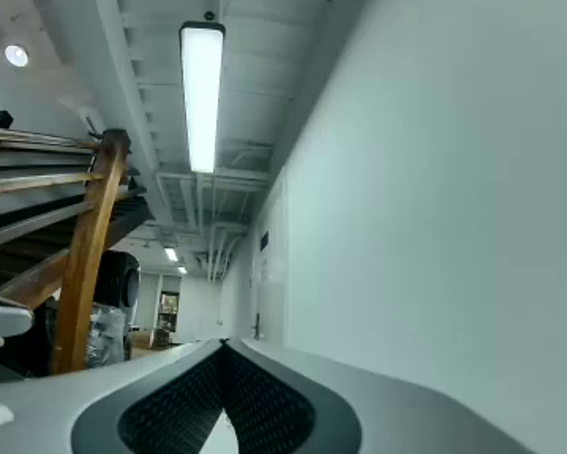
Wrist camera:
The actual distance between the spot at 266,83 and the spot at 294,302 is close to 1.34 m.
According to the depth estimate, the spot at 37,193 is 1.73 m from the camera.
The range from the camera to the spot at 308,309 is 1.08 m.
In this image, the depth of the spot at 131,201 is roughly 2.48 m.
